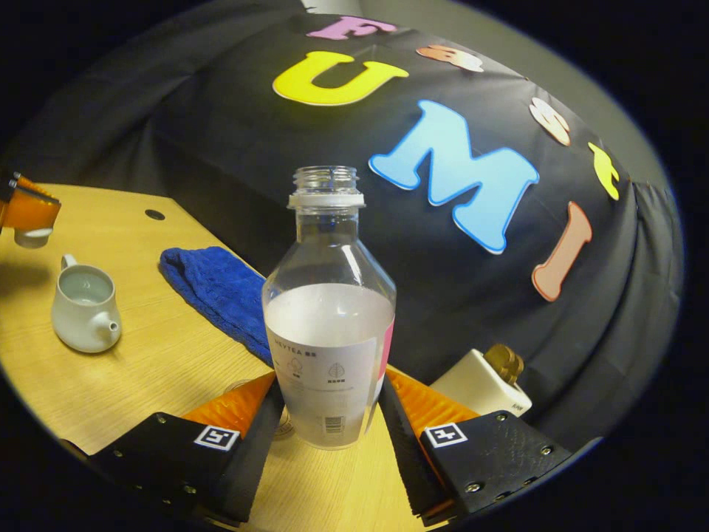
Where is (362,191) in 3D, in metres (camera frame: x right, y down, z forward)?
(0.021, -0.185, 0.494)

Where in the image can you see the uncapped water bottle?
(327, 326)

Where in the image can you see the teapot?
(84,306)

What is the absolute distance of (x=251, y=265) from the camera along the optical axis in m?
0.563

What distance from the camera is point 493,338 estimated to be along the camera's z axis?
19.25 inches

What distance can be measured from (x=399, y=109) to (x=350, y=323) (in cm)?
60.8

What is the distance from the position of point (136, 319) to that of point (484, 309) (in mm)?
653

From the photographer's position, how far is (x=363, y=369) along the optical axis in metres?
0.083

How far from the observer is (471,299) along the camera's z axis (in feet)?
1.608

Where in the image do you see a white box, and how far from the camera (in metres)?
(478, 383), 0.331 metres

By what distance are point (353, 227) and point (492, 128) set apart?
64.0 centimetres

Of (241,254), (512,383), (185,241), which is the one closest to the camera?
(512,383)

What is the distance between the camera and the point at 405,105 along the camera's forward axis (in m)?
0.455

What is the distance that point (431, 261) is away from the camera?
1.621ft

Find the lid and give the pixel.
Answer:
[35, 236]

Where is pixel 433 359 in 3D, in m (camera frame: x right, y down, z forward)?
(0.199, 0.257, 0.520)

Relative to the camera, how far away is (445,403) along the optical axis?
8.8cm

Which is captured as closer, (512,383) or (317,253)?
(317,253)

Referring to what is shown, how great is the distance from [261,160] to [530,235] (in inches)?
27.58

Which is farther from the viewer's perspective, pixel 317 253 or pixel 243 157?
pixel 243 157

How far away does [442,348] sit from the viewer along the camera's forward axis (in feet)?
1.684
